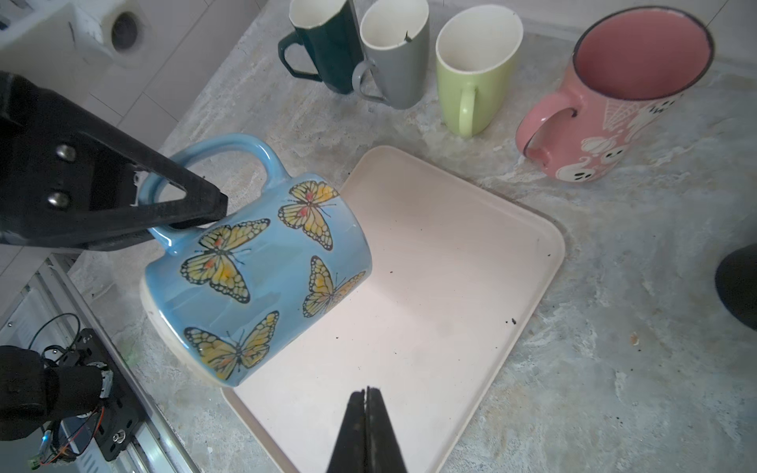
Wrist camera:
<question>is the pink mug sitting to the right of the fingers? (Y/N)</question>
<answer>Y.</answer>
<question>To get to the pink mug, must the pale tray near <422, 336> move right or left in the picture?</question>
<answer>Right.</answer>
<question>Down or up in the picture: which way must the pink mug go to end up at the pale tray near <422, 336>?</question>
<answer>Down.</answer>
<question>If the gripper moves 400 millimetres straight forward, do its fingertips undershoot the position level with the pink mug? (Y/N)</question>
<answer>N.</answer>
